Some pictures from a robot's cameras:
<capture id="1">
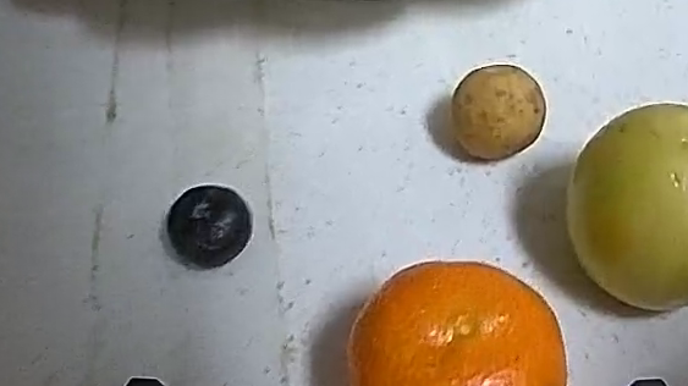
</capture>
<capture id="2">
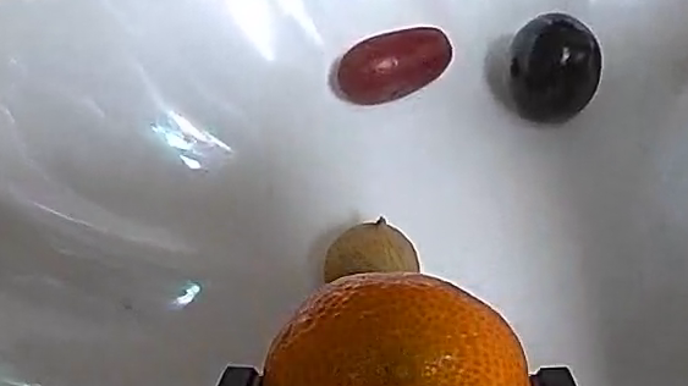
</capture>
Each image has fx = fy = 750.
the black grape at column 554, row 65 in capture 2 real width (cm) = 3.0
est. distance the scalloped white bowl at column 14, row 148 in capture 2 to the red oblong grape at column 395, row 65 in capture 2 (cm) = 10.2
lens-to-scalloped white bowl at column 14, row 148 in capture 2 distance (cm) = 15.8
